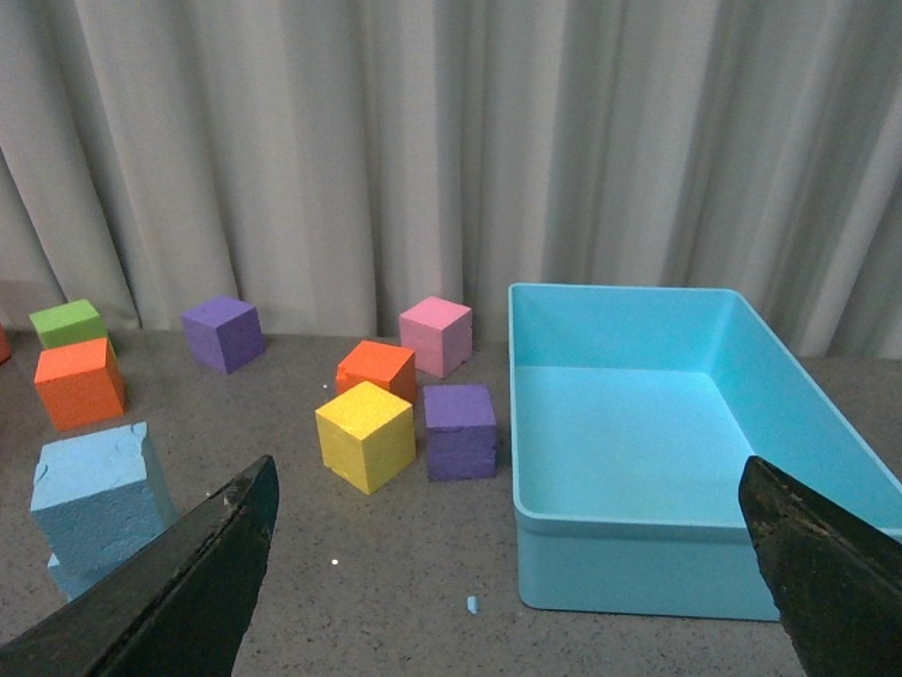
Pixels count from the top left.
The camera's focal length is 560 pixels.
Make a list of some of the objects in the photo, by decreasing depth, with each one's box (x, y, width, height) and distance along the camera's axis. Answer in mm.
green cube: [30, 299, 77, 49], 629 mm
purple cube: [182, 296, 83, 78], 625 mm
pink cube: [400, 296, 72, 82], 610 mm
light blue plastic bin: [509, 283, 393, 338], 569 mm
orange cube: [34, 337, 91, 93], 544 mm
orange cube: [337, 340, 80, 63], 536 mm
purple cube: [423, 384, 75, 97], 465 mm
yellow cube: [316, 382, 100, 113], 448 mm
light blue cube: [31, 423, 148, 152], 329 mm

